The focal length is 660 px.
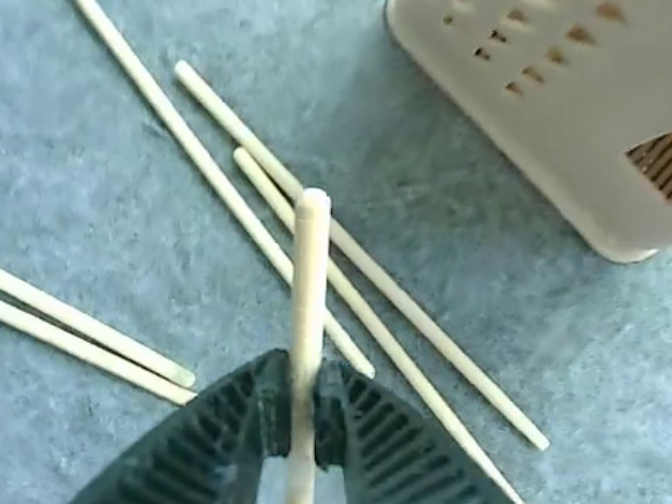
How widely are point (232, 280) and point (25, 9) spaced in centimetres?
12.1

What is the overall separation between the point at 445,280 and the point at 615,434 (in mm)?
89

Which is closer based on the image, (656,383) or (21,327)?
(21,327)

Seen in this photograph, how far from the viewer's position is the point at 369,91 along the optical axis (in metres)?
0.250

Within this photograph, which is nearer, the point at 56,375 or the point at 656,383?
the point at 56,375

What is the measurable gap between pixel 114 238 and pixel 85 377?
0.049m

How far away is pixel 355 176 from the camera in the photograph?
0.248 m

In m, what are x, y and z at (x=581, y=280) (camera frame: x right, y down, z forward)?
(0.096, 0.011, 0.256)

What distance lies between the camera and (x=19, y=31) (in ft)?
0.773

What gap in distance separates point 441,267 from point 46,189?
0.478 ft

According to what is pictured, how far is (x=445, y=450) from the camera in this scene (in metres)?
0.099

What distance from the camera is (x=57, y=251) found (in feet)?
0.768

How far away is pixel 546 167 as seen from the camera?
245mm

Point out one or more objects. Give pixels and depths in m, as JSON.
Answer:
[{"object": "slim wooden chopstick", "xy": [309, 260], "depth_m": 0.122}]

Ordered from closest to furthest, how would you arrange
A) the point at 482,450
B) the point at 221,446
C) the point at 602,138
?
the point at 221,446, the point at 602,138, the point at 482,450

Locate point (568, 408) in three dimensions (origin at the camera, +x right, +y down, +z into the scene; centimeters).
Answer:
(8.9, 6.0, 25.3)

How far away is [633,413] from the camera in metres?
0.256

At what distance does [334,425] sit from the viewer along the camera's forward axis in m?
0.115
